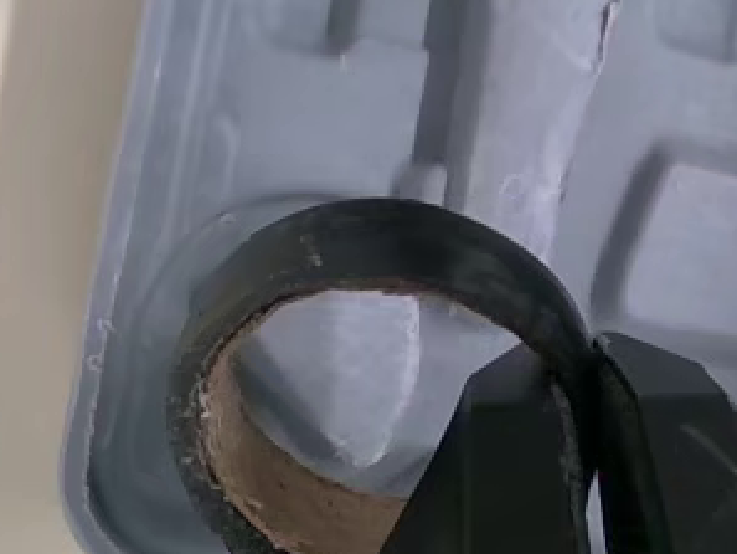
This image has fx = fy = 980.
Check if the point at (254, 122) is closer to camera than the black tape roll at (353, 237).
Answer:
no
